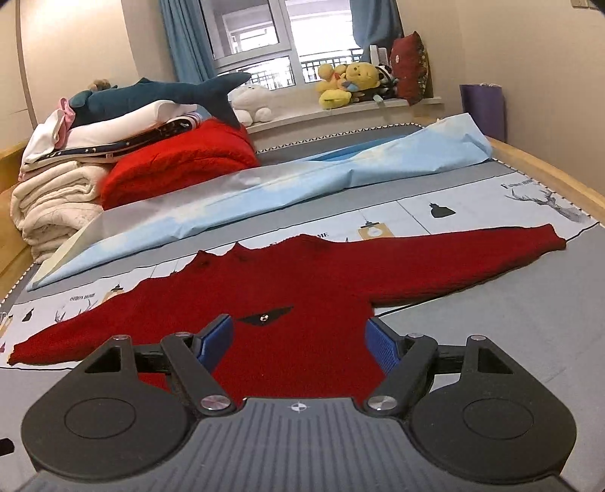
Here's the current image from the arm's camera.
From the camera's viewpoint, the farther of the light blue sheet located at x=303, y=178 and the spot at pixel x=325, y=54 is the spot at pixel x=325, y=54.
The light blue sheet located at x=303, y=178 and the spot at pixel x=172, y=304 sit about 20.9in from each other.
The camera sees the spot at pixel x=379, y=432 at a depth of 1.9in.
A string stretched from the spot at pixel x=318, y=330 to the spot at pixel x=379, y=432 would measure 13.0in.
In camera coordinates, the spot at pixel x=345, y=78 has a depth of 49.6in.
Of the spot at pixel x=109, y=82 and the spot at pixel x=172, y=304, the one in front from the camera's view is the spot at pixel x=172, y=304.
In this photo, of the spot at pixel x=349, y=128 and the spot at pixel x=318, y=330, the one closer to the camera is the spot at pixel x=318, y=330.
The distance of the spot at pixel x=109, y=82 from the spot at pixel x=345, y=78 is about 49.2in.
